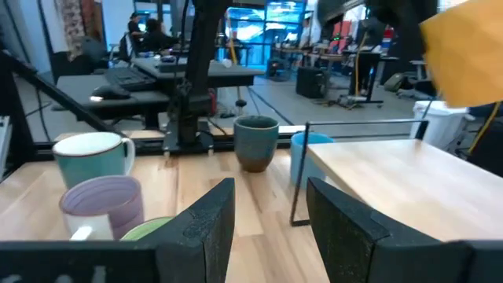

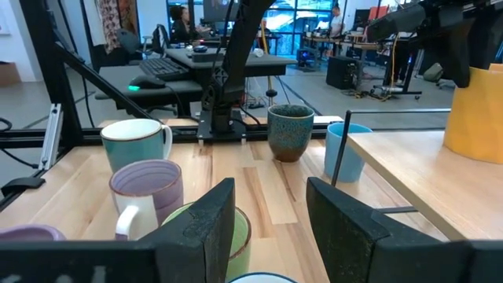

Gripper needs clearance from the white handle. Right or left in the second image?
right
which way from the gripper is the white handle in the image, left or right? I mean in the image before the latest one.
left
